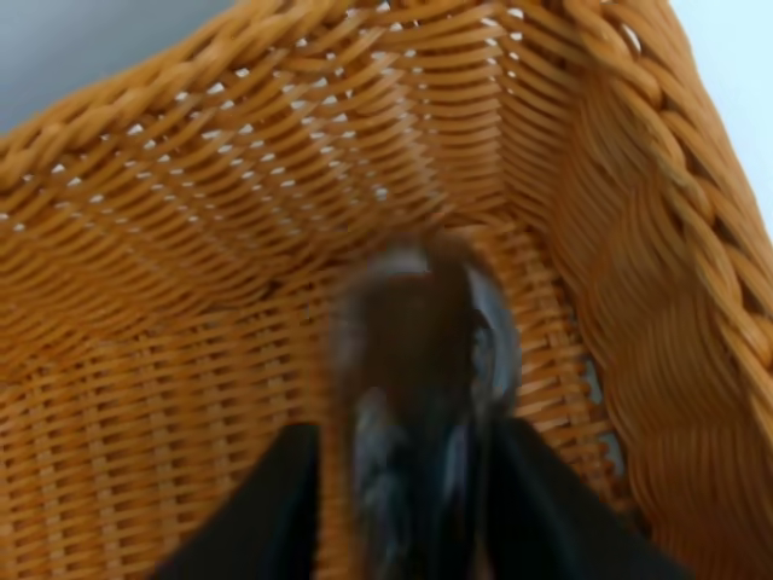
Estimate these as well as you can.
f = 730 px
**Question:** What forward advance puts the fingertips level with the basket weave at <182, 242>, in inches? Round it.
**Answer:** approximately 4in

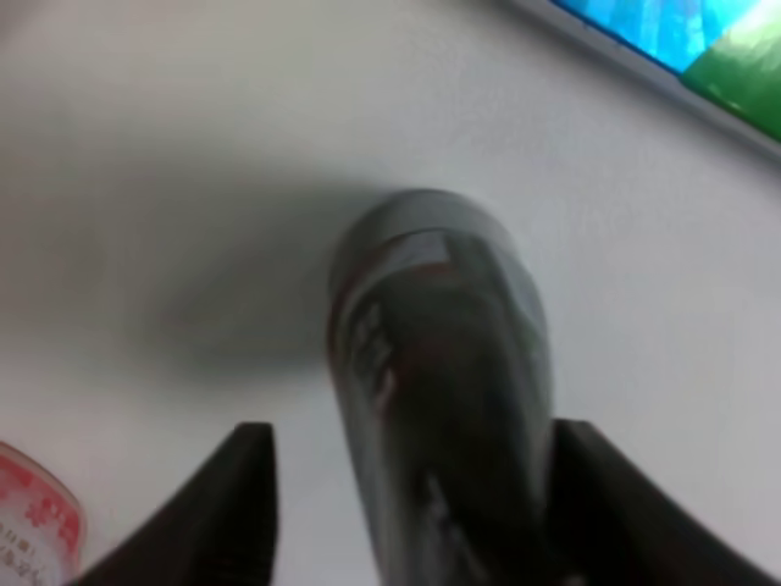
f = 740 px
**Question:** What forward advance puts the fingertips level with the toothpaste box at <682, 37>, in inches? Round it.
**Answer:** approximately 1in

